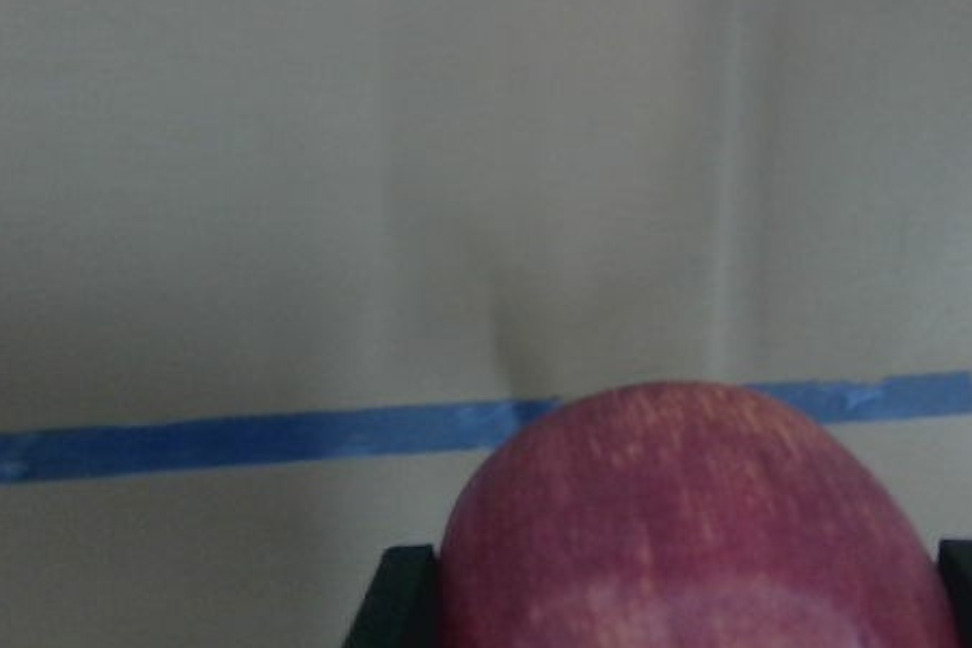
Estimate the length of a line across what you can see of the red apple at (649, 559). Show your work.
Physical size ~ 7.4 cm
Edge pixels: (441, 559), (929, 559)
Size in pixels = 929 - 441 = 488 px
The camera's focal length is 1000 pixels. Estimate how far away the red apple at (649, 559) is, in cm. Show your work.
Depth = focal length * physical size / size in pixels = 1000 * 7.4 / 488 = 15.2 cm
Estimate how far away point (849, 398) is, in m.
0.214
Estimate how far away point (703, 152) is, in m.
0.199
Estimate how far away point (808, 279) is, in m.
0.208
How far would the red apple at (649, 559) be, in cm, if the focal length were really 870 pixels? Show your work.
Depth = focal length * physical size / size in pixels = 870 * 7.4 / 488 = 13.2 cm
